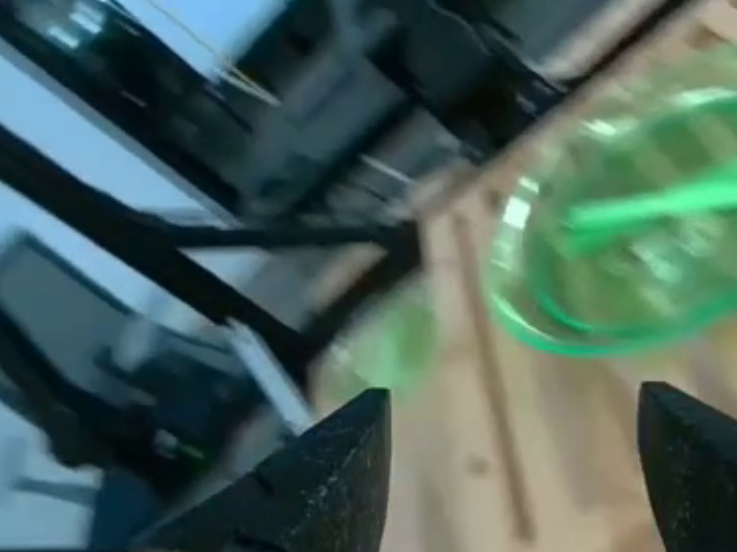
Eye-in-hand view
Please report the distance between the lens and the green plate seen at (x=670, y=195).
About 25.9 centimetres from the camera.
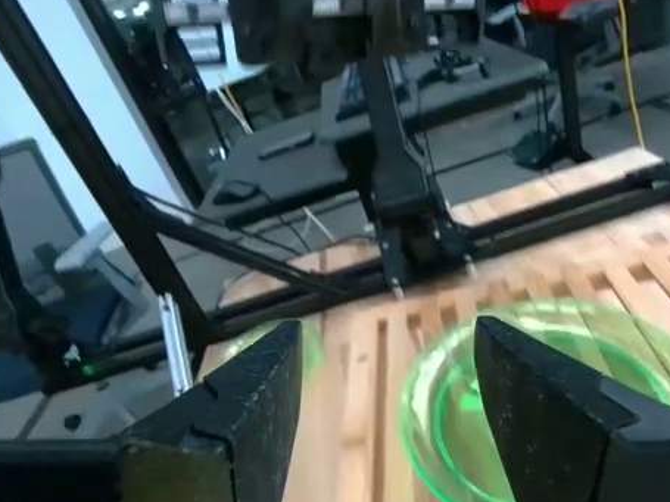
Please report the distance between the lens and the green plate seen at (x=466, y=440).
About 26.3 centimetres from the camera.
